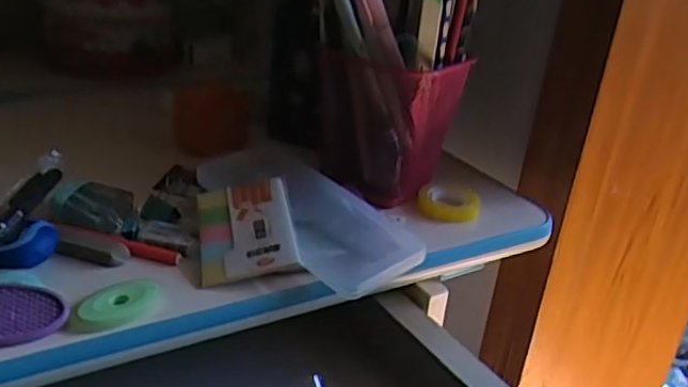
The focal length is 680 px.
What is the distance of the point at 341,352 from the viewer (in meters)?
0.529

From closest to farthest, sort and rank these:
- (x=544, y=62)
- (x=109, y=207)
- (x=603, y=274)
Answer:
1. (x=109, y=207)
2. (x=544, y=62)
3. (x=603, y=274)

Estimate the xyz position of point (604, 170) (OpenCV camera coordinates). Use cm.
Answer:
(22.0, -2.0, 57.2)

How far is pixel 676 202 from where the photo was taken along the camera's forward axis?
664 millimetres

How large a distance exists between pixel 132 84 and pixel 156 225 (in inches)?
15.35

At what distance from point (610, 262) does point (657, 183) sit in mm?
86

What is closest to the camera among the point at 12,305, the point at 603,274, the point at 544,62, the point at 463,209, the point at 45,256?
the point at 12,305

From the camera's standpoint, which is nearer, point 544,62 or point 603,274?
point 544,62

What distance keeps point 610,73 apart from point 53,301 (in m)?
0.422

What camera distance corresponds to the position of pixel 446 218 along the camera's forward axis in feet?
1.647

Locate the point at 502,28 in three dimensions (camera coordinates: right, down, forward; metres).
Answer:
(0.140, -0.146, 0.596)

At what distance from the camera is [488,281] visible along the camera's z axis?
2.198 ft

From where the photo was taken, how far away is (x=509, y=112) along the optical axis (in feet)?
1.963

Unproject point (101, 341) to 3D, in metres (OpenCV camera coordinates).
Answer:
(-0.125, 0.076, 0.349)

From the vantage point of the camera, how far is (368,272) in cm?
39.3

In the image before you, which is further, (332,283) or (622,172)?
(622,172)

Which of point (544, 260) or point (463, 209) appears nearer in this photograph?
point (463, 209)

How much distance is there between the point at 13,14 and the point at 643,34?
62.9 centimetres

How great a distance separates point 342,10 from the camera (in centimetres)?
45.9

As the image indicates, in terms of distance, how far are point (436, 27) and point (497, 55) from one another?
0.607ft

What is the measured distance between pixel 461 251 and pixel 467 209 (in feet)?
0.134

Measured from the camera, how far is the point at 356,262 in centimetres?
40.1

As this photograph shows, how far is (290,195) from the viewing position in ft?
1.435
